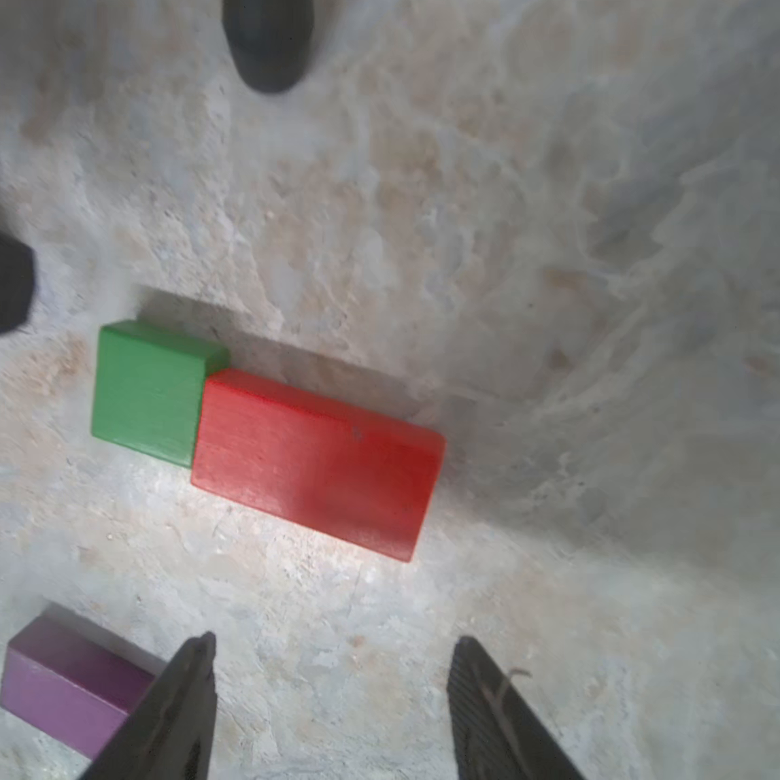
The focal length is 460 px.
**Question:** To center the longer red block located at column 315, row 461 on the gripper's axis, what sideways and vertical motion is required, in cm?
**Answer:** Left by 0.4 cm, then up by 2.2 cm

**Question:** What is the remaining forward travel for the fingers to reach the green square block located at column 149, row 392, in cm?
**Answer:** 4.4 cm

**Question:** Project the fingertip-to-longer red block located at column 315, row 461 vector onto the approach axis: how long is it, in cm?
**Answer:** 3.2 cm

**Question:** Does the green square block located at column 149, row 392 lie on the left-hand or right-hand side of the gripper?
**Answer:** Left

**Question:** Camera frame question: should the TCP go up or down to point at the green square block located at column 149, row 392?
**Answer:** Up

